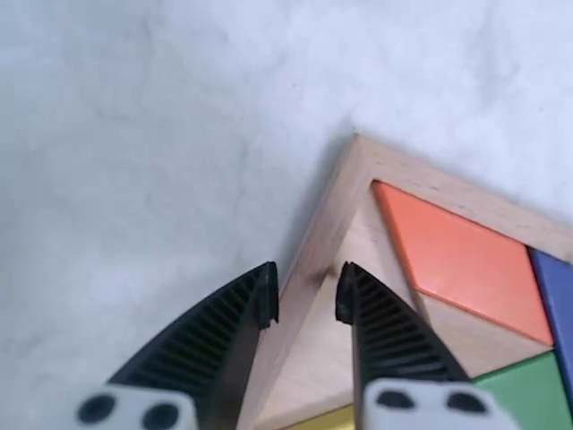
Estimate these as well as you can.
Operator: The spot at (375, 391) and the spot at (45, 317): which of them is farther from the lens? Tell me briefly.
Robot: The spot at (45, 317), I'd say.
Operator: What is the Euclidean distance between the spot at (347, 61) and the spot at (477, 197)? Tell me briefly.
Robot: Just about 53 millimeters.
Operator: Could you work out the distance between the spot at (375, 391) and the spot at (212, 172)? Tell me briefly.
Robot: roughly 76 millimeters
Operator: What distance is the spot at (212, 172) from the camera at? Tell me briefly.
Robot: Close to 121 millimeters.
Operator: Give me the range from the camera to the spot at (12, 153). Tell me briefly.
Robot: Estimated at 118 millimeters.
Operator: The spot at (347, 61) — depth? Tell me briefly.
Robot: Close to 115 millimeters.
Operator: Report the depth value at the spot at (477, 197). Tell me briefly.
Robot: Somewhere near 115 millimeters.
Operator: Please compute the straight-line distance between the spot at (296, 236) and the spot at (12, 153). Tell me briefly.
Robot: Close to 87 millimeters.
